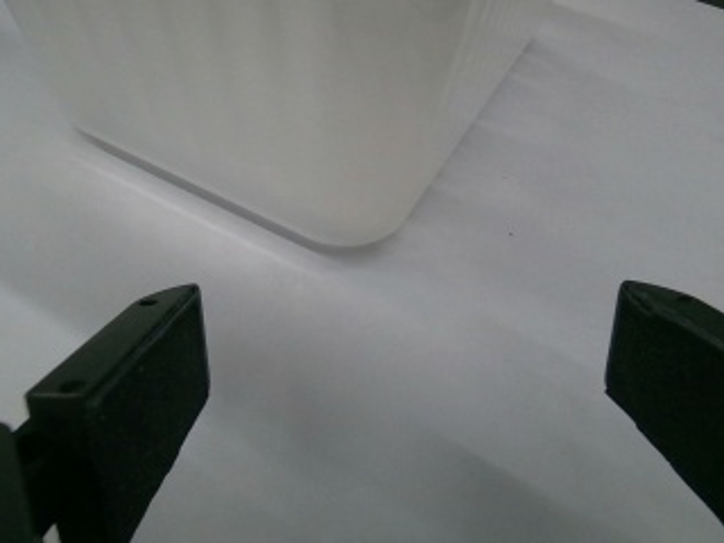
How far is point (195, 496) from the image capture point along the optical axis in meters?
0.108

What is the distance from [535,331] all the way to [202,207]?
0.113 m

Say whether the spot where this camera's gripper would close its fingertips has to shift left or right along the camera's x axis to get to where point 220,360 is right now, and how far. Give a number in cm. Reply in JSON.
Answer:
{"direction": "left", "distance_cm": 4.7}

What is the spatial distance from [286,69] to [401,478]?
0.319ft

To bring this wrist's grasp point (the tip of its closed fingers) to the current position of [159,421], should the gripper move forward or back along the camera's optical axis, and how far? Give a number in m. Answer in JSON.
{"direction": "back", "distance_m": 0.044}

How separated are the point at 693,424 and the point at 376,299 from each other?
88 millimetres

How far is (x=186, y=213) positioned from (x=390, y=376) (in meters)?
0.085

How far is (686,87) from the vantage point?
260 mm

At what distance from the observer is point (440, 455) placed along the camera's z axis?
12.1cm

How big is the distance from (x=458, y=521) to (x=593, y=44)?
27.5cm

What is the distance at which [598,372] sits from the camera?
0.141m

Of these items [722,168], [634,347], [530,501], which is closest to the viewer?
[634,347]

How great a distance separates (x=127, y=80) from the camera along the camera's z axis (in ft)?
0.445

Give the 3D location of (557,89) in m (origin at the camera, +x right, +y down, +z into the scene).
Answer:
(0.097, -0.090, 0.241)

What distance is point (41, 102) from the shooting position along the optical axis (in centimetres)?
18.6

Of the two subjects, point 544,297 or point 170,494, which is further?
point 544,297

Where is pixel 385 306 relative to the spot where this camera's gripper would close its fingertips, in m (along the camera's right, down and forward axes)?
(-0.003, 0.004, 0.034)

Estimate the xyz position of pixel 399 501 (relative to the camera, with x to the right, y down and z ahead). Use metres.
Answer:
(0.009, 0.053, 0.113)

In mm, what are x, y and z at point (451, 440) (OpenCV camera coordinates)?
(23, 42, 123)

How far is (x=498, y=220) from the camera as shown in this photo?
0.176 m

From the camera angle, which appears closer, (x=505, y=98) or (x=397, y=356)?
(x=397, y=356)

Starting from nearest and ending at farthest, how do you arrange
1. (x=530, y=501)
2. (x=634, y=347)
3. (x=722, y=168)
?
(x=634, y=347)
(x=530, y=501)
(x=722, y=168)

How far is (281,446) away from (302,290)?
0.047m

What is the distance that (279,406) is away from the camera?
12.4cm

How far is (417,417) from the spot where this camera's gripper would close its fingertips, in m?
0.034

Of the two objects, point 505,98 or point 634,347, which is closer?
point 634,347

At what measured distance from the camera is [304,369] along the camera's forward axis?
13.1 cm
